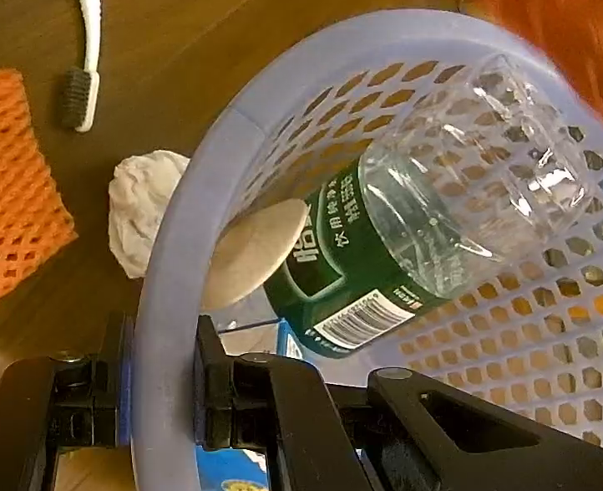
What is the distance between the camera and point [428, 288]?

About 0.22 m

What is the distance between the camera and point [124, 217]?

About 0.28 m

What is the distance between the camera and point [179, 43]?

About 0.33 m

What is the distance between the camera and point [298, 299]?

About 0.23 m

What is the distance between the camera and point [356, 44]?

About 0.15 m

